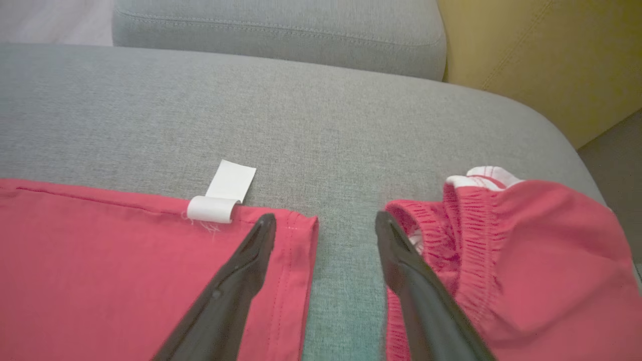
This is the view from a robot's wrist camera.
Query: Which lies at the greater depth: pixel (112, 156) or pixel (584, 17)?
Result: Pixel (584, 17) sits farther back.
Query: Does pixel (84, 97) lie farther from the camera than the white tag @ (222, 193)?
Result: yes
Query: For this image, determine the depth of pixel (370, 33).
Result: Approximately 358 millimeters.
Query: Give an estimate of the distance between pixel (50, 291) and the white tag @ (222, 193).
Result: About 106 millimeters.
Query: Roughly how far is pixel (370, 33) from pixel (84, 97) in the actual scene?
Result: Estimated: 352 millimeters.
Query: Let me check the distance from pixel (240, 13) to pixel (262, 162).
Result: I'd say 294 millimeters.
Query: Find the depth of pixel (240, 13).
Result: I'd say 342 millimeters.
